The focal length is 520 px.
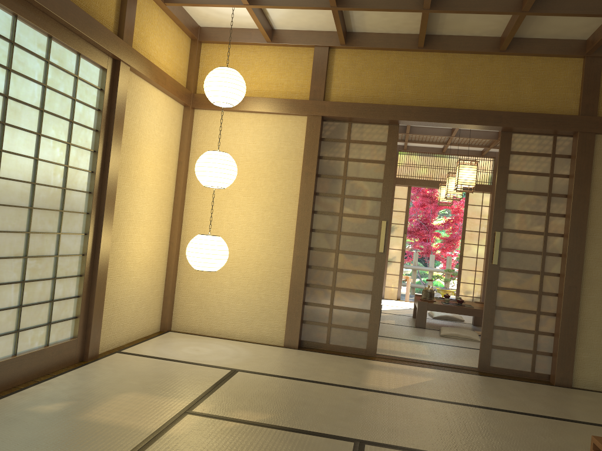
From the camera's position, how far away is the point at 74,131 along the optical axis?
11.5 feet

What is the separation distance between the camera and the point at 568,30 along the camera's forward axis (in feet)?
14.5

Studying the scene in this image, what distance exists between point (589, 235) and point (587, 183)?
454mm

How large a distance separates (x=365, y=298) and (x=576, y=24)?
9.73ft

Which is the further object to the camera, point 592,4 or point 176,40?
point 176,40

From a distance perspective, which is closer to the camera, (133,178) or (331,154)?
(133,178)

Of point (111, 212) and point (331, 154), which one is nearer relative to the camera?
point (111, 212)

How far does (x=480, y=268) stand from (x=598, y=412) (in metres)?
6.27

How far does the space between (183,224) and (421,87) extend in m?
2.65

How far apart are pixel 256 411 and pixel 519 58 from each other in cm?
382

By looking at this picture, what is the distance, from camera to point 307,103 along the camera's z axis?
497cm

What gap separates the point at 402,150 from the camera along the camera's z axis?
33.0ft

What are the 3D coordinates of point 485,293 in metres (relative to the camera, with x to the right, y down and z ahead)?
(1.71, 0.63, 4.82)

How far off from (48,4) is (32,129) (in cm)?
72

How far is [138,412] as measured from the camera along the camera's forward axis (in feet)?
9.50

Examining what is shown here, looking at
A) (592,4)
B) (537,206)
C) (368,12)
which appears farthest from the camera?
(537,206)

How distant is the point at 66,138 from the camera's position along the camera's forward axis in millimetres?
3433

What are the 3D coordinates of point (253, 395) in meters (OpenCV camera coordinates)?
(-0.31, 1.11, 3.40)

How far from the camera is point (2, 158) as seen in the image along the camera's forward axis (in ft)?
9.49

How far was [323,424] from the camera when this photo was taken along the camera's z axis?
2998 millimetres

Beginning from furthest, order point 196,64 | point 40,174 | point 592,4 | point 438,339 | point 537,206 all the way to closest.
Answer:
point 438,339 > point 196,64 > point 537,206 > point 592,4 > point 40,174

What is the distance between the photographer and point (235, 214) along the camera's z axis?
513 cm

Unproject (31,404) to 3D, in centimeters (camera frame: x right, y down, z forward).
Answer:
(-147, 98, 285)
